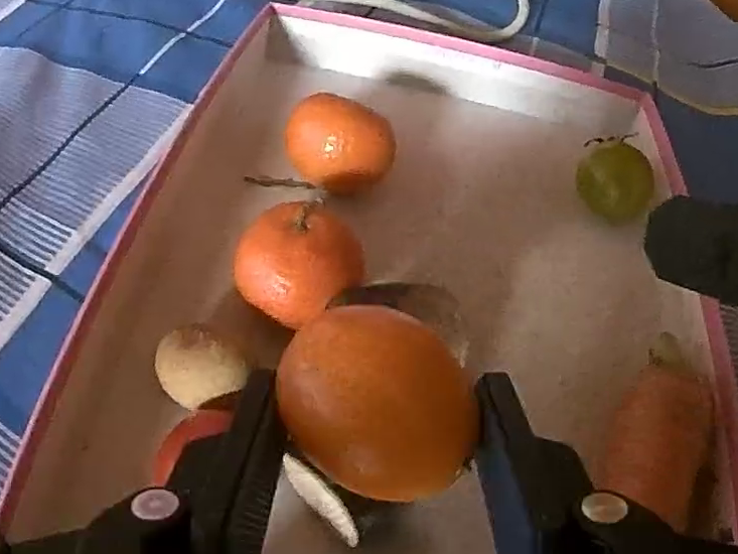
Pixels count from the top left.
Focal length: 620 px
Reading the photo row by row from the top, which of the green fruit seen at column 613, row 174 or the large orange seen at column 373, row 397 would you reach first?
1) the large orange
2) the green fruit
2)
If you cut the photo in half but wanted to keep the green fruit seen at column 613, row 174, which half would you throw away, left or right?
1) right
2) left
2)
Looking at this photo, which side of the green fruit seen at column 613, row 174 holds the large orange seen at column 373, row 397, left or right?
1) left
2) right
1)
